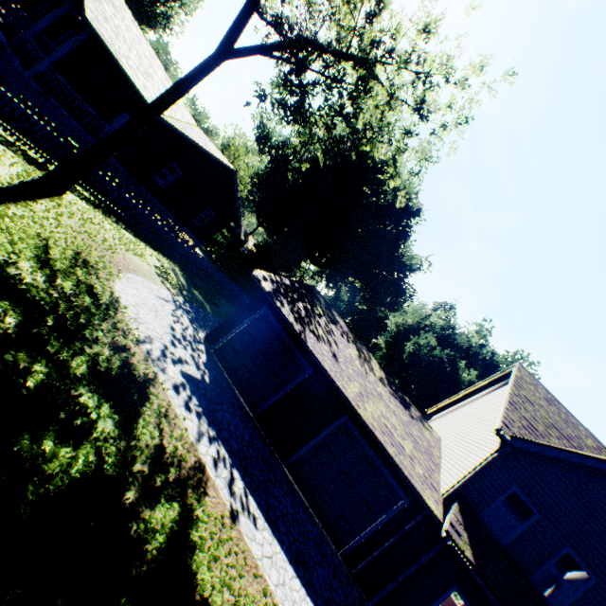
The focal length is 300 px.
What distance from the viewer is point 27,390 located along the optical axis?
14.6 feet

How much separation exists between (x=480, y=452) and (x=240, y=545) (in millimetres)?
9022

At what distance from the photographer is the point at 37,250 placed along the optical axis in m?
6.99

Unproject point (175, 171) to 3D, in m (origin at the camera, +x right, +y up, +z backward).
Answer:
(-12.33, 12.69, -29.33)

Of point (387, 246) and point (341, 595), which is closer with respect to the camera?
point (341, 595)

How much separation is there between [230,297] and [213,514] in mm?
22748

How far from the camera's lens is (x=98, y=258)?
31.3 ft

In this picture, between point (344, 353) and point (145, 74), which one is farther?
point (145, 74)

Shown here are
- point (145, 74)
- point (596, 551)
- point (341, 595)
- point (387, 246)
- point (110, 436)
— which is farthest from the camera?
point (387, 246)

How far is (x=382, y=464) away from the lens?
10.8 meters

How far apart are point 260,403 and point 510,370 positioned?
1291cm

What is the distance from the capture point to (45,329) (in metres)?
5.57

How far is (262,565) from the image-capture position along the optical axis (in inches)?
254

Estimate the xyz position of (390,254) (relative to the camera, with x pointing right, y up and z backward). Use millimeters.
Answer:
(12511, 6966, -43281)

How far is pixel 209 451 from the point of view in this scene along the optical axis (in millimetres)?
7648

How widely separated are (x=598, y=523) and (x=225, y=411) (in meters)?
12.2

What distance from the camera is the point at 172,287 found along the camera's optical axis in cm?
1437

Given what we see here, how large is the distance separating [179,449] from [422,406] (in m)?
40.7

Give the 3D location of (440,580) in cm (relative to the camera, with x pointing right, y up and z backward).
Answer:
(439, -886, -966)

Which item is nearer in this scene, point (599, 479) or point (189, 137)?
point (599, 479)

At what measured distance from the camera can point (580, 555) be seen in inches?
365

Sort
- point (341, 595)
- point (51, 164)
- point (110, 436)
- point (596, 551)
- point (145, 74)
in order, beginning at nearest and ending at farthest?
point (110, 436) < point (341, 595) < point (596, 551) < point (51, 164) < point (145, 74)

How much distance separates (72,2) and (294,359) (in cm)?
1837
